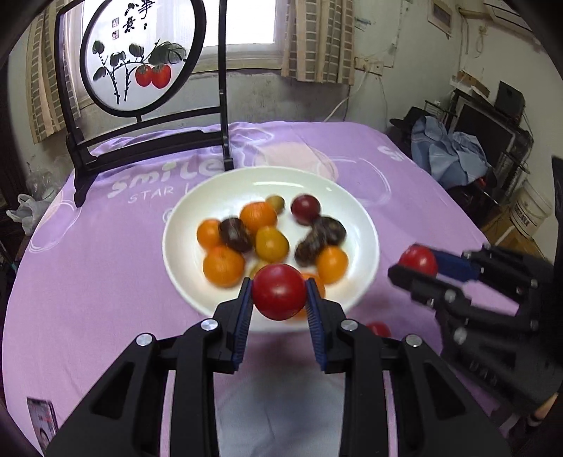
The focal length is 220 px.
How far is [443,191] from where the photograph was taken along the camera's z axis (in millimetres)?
386

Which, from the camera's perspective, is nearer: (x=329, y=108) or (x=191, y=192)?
(x=191, y=192)

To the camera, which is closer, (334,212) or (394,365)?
(394,365)

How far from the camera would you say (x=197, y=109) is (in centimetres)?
33.8

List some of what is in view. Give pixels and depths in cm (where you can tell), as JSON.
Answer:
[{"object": "small card", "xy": [41, 422]}, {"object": "red tomato", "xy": [279, 291], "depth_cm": 10.2}, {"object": "white plate", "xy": [211, 197], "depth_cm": 29.6}]

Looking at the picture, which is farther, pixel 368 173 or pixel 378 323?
pixel 368 173

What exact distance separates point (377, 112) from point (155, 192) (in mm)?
1243

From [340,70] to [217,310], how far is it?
100.0 centimetres

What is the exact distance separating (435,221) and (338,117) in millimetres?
930

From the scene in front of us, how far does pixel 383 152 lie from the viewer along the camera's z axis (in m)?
0.450

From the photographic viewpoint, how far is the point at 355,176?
0.376 m

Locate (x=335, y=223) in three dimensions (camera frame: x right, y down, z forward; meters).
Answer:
(0.069, -0.010, 0.259)

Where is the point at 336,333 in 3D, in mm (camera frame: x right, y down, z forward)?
(23, 40, 76)

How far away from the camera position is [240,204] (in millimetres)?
307

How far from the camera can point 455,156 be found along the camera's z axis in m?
0.723

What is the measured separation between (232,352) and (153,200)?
1.038ft

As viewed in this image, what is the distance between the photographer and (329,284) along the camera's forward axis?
0.731ft

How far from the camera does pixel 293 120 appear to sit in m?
1.015
